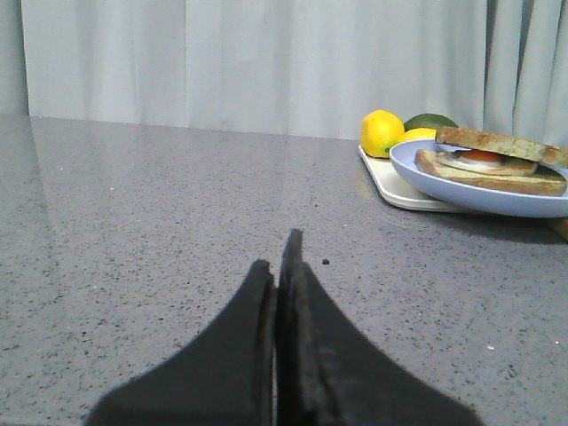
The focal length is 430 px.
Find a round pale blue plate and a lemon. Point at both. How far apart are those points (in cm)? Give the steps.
Round pale blue plate: at (460, 194), depth ≈ 40.2 cm
Lemon: at (382, 128), depth ≈ 62.5 cm
Offset across the image ≈ 9.7 cm
Depth offset = 62.5 − 40.2 = 22.3 cm
Distance = √(offset across the image² + depth offset²) = √(9.7² + 22.3²) = 24.3 cm
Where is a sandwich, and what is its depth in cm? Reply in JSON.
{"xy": [498, 161], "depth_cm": 45.8}
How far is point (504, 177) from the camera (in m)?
0.446
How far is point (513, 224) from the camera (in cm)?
43.8
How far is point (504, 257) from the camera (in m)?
0.367
